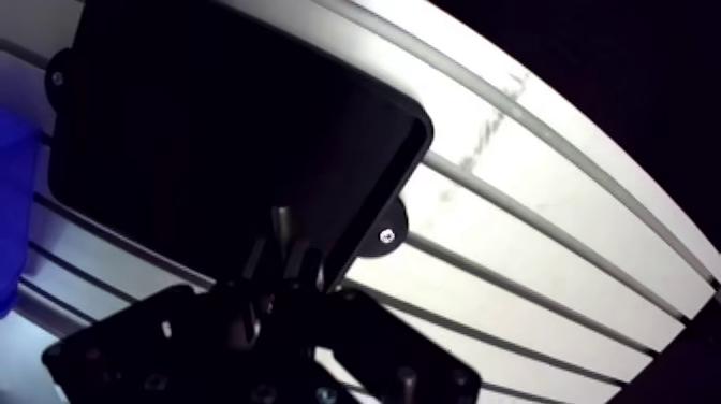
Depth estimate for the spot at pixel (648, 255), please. 26.9 cm.
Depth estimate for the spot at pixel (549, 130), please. 22.5 cm.
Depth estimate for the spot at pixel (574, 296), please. 28.5 cm.
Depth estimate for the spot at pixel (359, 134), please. 21.4 cm.
